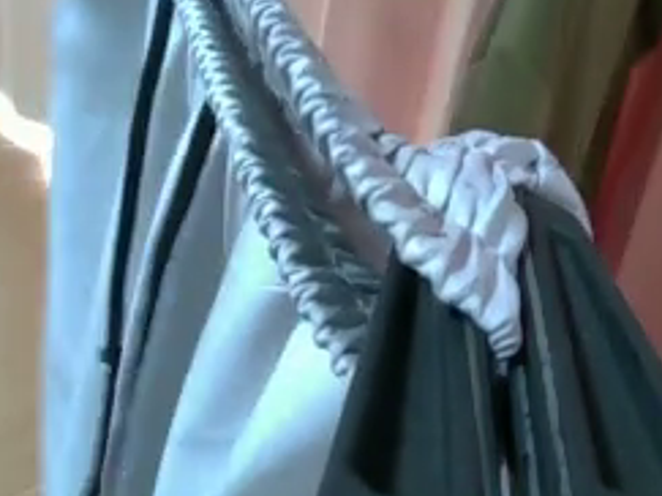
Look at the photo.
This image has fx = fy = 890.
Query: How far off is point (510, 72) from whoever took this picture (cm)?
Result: 46.3
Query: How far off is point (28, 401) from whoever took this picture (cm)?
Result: 125.0
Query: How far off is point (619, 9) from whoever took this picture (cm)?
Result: 51.8
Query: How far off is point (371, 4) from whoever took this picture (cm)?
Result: 81.5
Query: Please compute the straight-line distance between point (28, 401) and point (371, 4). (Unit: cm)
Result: 75.8
